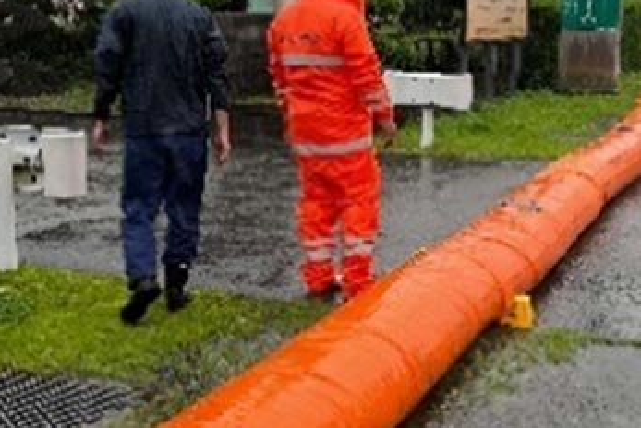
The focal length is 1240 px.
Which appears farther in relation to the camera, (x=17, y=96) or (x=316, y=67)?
(x=17, y=96)

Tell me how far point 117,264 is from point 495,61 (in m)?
10.6

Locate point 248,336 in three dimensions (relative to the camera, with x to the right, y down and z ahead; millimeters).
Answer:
(-322, 552, 5631)

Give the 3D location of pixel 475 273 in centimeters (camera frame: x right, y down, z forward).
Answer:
(70, 27, 555)

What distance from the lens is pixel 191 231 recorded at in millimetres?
6063

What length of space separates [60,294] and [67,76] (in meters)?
11.7

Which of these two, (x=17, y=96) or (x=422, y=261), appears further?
(x=17, y=96)

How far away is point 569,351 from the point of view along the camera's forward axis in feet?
17.9

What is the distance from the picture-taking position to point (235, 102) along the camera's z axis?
50.2ft

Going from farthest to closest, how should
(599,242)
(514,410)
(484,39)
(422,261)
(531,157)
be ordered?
1. (484,39)
2. (531,157)
3. (599,242)
4. (422,261)
5. (514,410)

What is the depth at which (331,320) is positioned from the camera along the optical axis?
15.5 feet

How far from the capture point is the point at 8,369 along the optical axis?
523 centimetres

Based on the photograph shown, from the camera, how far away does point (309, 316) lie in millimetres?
5968

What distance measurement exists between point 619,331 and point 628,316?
0.95 ft

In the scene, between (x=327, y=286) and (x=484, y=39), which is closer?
(x=327, y=286)

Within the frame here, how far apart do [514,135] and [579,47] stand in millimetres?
5217

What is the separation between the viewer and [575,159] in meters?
8.76

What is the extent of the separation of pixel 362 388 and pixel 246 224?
4.28m

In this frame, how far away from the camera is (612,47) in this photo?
17.4m

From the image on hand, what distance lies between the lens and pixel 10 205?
675 centimetres

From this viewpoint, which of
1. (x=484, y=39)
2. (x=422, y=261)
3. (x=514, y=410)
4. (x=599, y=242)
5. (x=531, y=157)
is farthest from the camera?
(x=484, y=39)

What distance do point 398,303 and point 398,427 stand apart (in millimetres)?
582

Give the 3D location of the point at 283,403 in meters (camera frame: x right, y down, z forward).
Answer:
(-0.11, 0.58, 3.82)
